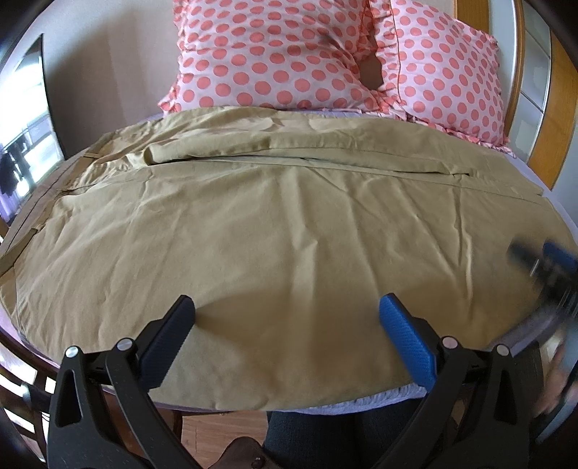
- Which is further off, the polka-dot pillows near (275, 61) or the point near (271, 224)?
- the polka-dot pillows
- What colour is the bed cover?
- Tan.
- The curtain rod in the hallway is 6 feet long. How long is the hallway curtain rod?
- The hallway curtain rod is 6 feet long.
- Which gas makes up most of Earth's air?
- Nitrogen.
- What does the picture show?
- A bed with a tan cover and two polka-dot pillows, seen past black gripper fingers with blue inner pads.
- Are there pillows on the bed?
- Yes, there are.
